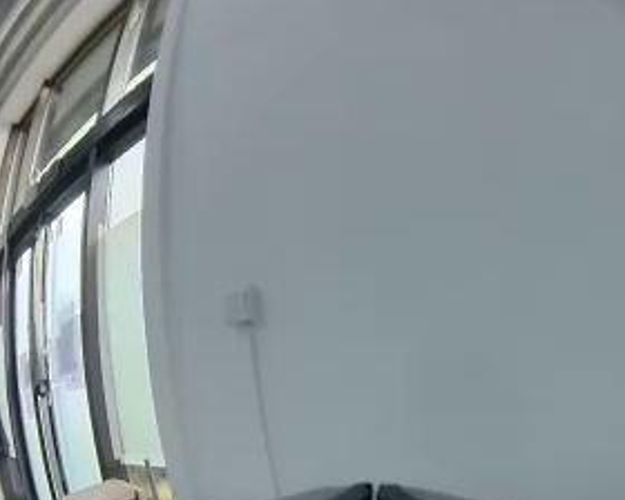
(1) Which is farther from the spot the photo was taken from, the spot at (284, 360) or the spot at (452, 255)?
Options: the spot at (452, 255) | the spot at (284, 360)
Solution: the spot at (284, 360)
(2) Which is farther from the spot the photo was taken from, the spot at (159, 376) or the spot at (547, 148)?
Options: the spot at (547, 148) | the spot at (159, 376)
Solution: the spot at (159, 376)
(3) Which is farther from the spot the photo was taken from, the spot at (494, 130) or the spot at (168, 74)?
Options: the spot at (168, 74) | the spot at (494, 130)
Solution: the spot at (168, 74)
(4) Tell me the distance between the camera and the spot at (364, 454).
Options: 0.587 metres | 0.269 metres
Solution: 0.587 metres
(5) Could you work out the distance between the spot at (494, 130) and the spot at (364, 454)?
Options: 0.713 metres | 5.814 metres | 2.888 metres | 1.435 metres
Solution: 0.713 metres
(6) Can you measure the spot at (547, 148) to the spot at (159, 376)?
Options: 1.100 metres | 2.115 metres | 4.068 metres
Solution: 1.100 metres
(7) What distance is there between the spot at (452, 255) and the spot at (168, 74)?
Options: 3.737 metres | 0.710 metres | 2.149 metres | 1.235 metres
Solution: 1.235 metres
